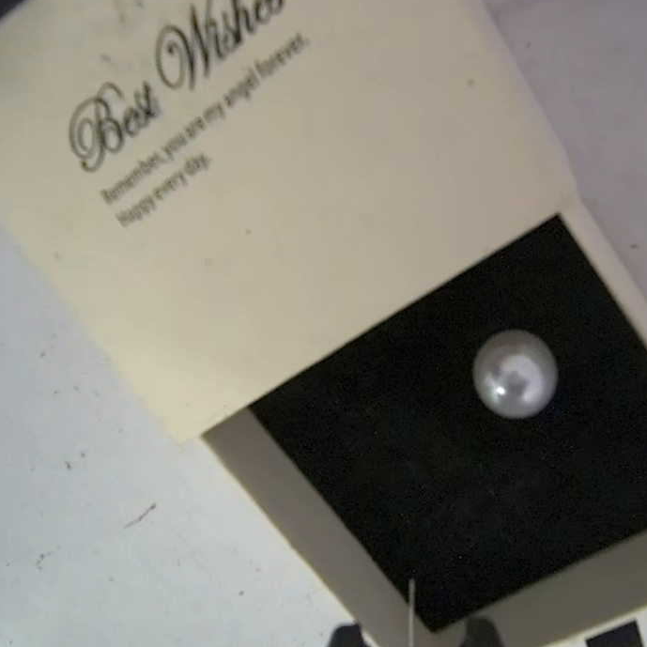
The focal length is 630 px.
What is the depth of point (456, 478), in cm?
12.4
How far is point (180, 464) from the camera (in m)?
0.162
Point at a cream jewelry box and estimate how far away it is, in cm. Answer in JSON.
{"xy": [238, 70], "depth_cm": 8.7}
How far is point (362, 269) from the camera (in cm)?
9.4
